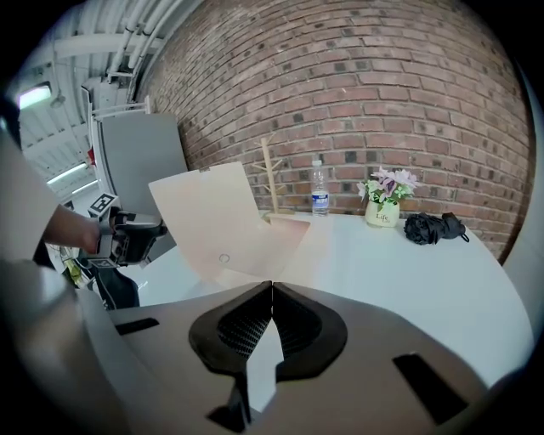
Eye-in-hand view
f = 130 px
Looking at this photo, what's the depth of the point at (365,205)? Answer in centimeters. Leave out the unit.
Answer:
45.4
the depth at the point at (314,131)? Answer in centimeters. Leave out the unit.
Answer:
42.7
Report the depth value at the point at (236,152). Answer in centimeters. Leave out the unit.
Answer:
62.8
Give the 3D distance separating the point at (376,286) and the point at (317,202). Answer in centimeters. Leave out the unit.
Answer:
30.9
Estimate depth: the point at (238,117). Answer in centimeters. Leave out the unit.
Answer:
53.0
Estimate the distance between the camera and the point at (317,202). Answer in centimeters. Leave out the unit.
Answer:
43.3
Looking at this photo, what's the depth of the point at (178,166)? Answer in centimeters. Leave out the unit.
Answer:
72.1
